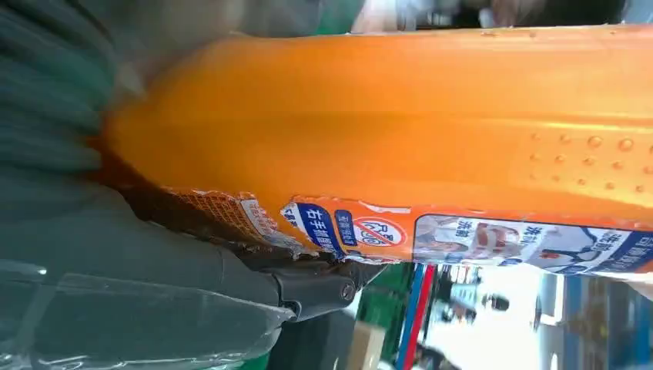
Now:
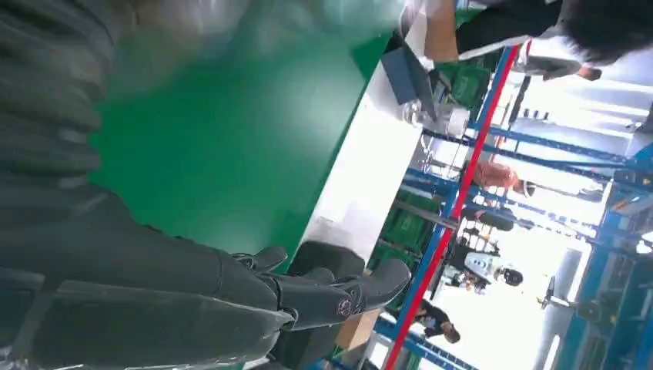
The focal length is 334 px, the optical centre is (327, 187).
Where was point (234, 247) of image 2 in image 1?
hidden
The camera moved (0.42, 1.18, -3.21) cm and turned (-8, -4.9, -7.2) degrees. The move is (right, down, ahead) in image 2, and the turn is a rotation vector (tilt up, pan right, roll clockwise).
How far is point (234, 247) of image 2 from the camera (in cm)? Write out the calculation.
Same point in image 1: hidden, so can't triangulate
Depth by eye: about 50.5 cm
